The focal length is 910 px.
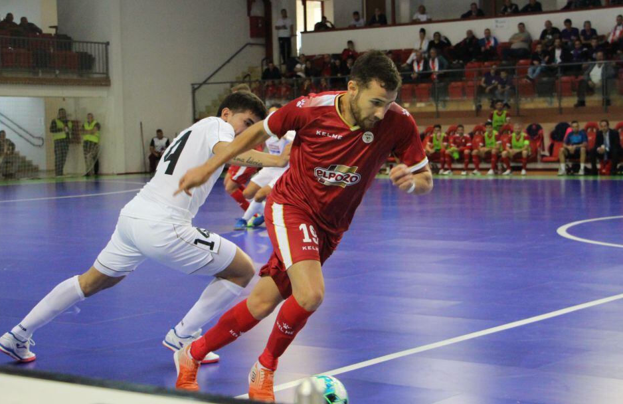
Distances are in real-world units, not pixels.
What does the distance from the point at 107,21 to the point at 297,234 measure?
2824 centimetres

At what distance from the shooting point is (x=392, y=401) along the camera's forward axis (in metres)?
4.74

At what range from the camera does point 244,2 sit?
36.5 meters

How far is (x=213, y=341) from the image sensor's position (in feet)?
16.8

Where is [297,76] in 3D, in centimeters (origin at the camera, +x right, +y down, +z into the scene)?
(-47, -431, 3127)

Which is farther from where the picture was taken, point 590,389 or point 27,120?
point 27,120

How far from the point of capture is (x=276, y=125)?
4.77m

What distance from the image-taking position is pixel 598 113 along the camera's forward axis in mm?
24891

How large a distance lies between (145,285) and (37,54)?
22.3m

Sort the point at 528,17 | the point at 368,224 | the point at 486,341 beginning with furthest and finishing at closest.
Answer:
the point at 528,17 > the point at 368,224 > the point at 486,341

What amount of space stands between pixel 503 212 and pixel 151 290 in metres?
7.81

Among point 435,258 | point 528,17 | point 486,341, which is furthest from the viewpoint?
point 528,17

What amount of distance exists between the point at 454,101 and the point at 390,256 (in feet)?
57.4

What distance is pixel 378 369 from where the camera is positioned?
5.45 meters

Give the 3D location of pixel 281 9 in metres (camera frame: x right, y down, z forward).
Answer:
(-1.18, -7.68, 36.42)

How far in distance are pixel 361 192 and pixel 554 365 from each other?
5.25 feet

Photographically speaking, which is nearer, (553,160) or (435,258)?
(435,258)

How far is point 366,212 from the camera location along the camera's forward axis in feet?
52.2

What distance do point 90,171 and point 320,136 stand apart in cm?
2750

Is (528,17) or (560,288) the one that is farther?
(528,17)

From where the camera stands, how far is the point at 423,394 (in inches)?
191

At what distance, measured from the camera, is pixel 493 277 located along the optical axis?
881 centimetres

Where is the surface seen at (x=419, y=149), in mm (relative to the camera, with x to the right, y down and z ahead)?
(608, -297, 5138)
